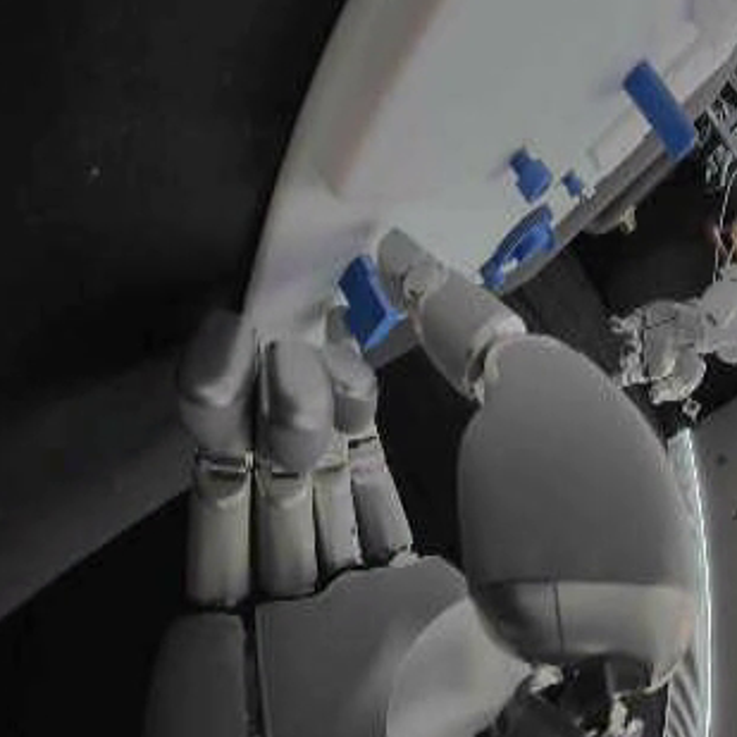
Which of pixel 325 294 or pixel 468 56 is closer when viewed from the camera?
pixel 468 56

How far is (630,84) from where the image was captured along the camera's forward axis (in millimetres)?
85

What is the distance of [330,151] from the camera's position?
65mm

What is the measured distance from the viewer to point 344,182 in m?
0.066

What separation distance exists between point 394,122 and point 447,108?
0.57 inches

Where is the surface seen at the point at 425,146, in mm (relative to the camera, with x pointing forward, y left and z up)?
(70, -13, 43)

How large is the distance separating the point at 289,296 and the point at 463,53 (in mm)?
87

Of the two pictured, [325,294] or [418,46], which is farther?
[325,294]

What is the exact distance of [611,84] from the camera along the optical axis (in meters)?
0.086

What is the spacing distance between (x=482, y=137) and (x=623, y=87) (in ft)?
0.282

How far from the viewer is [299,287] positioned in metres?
0.117

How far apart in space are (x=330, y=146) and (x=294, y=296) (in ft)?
0.202

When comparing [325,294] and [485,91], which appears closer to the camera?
[485,91]

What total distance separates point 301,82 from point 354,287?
70 mm

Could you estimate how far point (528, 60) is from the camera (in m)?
0.059

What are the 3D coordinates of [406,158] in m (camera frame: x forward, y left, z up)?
(0.071, -0.008, 0.040)

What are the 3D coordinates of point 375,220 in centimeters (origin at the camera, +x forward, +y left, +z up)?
(11.1, -0.2, 4.2)

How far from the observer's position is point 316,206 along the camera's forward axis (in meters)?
0.087

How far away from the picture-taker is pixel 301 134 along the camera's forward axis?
2.64 inches

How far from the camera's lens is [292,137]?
0.070 m

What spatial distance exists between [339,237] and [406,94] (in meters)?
0.056
